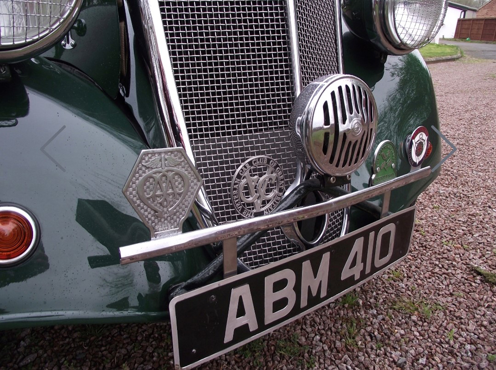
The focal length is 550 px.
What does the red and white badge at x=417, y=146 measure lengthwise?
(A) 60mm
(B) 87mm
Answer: (B)
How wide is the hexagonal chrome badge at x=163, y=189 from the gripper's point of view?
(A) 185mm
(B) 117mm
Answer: (B)
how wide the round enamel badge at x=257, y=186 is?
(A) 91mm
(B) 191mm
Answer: (A)
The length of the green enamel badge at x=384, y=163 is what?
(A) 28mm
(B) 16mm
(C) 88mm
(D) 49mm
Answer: (C)
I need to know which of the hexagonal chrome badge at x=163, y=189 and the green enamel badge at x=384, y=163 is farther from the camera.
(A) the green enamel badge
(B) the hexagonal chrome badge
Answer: (A)
